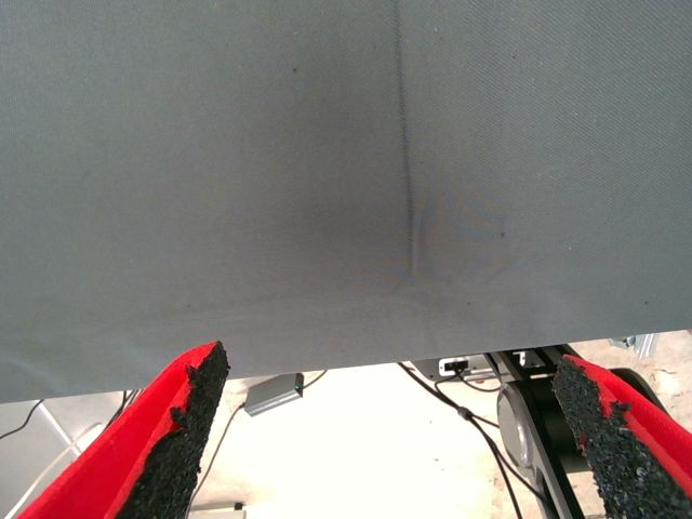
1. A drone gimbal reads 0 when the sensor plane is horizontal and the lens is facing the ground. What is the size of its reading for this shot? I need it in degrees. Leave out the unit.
30
